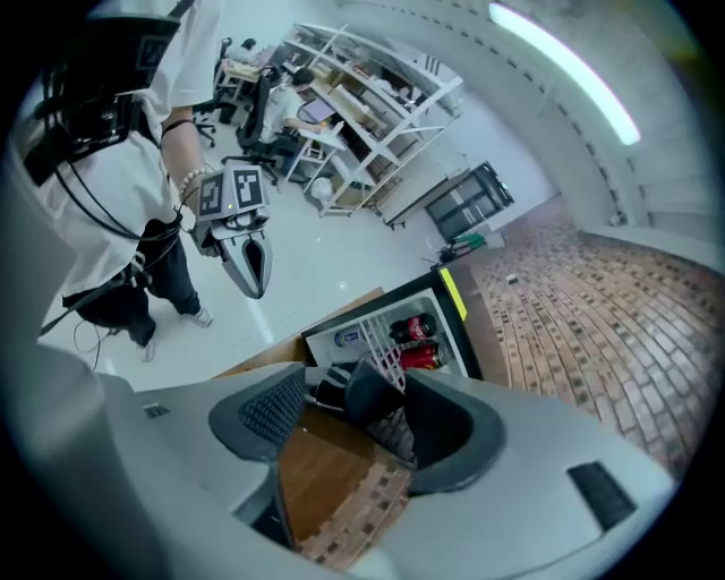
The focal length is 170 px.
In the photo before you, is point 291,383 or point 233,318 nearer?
point 291,383

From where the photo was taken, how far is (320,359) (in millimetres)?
508

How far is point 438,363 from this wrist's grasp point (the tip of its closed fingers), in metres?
0.345

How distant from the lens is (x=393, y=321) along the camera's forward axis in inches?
18.06

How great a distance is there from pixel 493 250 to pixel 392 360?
11.579ft

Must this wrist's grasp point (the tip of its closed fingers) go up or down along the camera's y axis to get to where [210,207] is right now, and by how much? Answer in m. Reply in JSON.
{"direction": "up", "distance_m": 0.151}

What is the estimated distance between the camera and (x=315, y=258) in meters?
1.732

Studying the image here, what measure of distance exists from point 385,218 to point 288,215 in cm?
199.0

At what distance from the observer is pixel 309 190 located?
2.049 metres

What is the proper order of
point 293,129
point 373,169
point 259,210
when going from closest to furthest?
point 259,210, point 293,129, point 373,169

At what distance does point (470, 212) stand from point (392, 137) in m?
4.575

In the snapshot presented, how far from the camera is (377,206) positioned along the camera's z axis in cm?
310.9

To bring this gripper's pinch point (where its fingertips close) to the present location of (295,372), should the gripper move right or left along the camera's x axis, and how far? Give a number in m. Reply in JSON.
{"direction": "left", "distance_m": 0.032}

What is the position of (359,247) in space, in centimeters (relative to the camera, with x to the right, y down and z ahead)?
(1.3, -48.2, 232.6)

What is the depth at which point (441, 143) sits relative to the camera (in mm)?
2142

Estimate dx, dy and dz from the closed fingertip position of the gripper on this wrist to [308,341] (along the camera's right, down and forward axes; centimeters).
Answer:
(-15.0, 13.3, 40.3)

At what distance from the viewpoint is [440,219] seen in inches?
201.32

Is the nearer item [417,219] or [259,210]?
[259,210]

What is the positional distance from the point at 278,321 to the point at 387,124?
254.4cm

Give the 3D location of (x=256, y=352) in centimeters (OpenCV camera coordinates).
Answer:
(-70.8, 48.9, 103.3)

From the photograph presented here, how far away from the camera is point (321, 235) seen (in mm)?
1924

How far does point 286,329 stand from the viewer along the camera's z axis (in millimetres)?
1243

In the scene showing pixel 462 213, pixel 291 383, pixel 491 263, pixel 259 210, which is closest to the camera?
pixel 291 383

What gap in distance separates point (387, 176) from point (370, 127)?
2.043 feet

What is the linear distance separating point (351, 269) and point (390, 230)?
5.251 ft

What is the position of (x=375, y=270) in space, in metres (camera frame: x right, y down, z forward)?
(0.234, -0.172, 2.366)

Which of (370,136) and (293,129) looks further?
(370,136)
